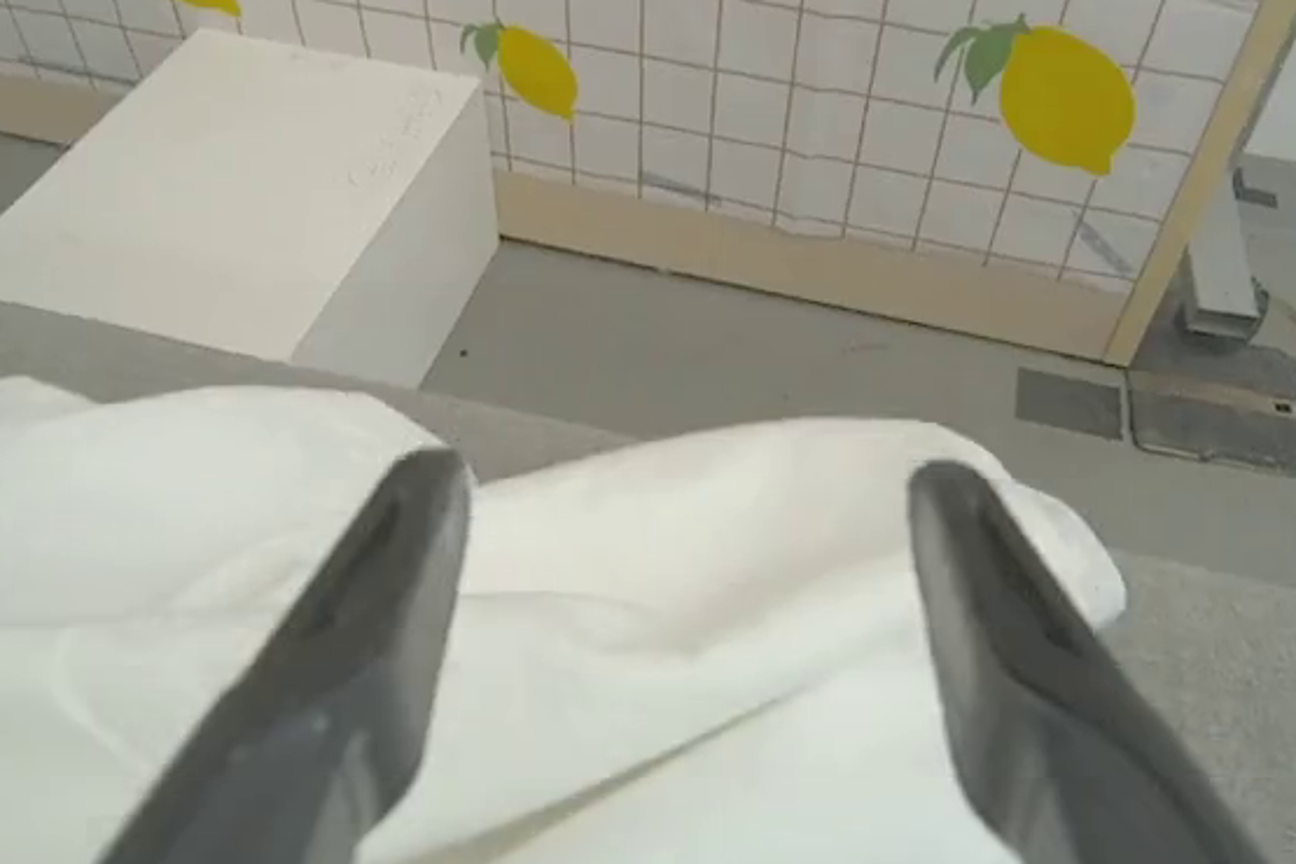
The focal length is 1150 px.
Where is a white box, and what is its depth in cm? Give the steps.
Pixel: (251, 201)
Edges: (65, 156), (497, 244)
Apparent size = √((497 − 65)² + (244 − 156)²) = 441 px
Real size ≈ 29.2 cm
Depth = focal length × real size ÷ apparent size = 1150 × 29.2 ÷ 441 = 76.1 cm
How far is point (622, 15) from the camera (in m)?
0.727
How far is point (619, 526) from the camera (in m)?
0.242
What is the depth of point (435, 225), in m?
0.773
